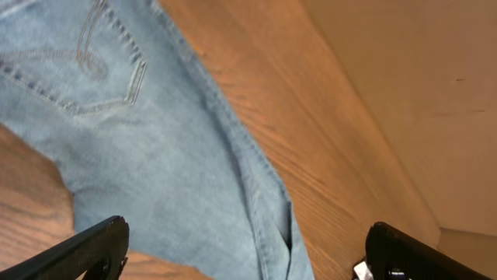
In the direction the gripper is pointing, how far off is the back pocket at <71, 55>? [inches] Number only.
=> 9.1
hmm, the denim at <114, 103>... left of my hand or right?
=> left
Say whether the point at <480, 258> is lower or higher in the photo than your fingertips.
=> lower
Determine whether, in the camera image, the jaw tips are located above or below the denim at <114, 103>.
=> below
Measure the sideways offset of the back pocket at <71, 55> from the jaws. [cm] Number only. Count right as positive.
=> -20.5
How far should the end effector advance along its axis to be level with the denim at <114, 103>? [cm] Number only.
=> 23.2
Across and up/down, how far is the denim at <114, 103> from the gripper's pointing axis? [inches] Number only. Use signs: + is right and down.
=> (-6.7, 0.9)
